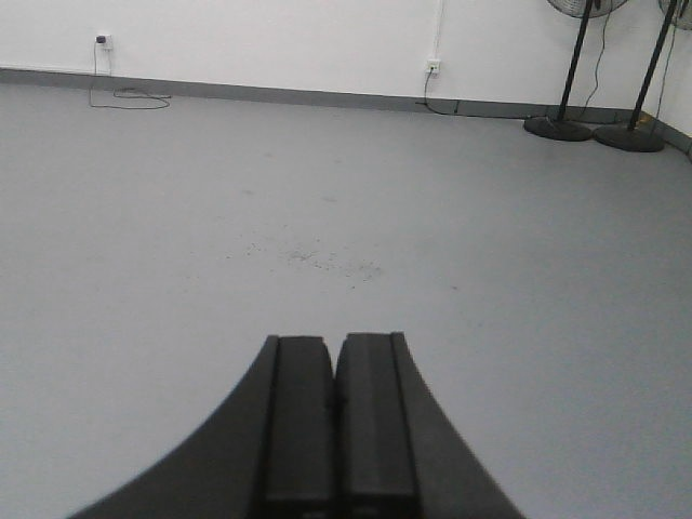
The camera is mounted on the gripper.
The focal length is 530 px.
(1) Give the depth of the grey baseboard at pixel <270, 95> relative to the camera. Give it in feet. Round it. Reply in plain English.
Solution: The camera is 12 feet from the grey baseboard at pixel <270, 95>.
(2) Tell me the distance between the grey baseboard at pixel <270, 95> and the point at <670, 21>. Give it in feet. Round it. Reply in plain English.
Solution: Estimated: 8 feet.
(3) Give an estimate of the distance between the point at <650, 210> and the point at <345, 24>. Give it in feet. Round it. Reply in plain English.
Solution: About 7 feet, straight-line.
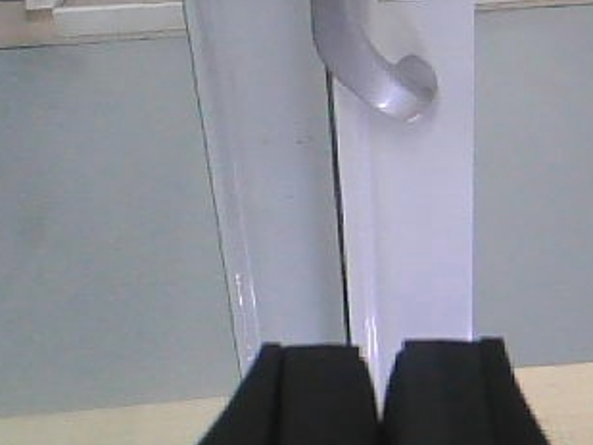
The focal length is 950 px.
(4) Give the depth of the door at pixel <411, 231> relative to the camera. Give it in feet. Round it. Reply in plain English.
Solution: The camera is 2 feet from the door at pixel <411, 231>.
